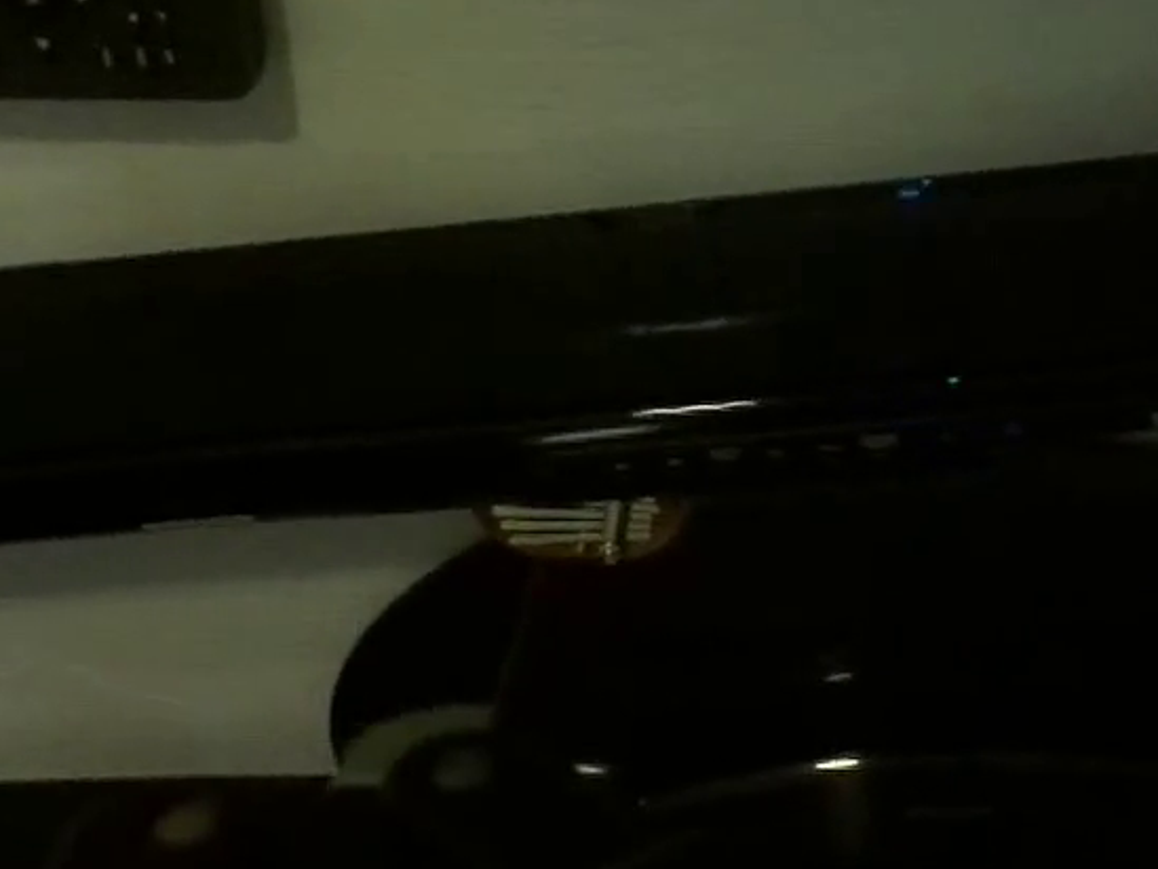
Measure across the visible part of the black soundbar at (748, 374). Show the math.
Real size ~ 7.5 cm
Endpoints: (731, 199), (759, 482)
Apparent size = sqrt((759 - 731)**2 + (482 - 199)**2) = 284 px
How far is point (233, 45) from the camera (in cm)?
40.3
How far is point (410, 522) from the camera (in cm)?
50.5
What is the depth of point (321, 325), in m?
0.402
